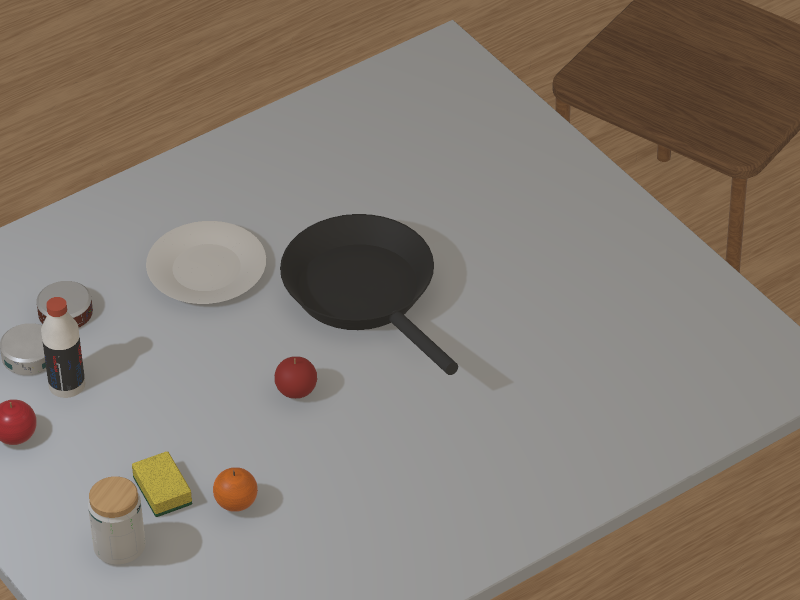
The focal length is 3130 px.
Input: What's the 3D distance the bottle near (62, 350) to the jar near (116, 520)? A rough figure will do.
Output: 0.4 m.
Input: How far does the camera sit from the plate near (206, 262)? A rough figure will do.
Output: 4.9 m.
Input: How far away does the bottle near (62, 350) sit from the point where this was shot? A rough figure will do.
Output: 4.7 m.
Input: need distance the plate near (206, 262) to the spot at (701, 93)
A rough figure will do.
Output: 1.2 m.
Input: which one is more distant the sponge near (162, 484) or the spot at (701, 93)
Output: The spot at (701, 93).
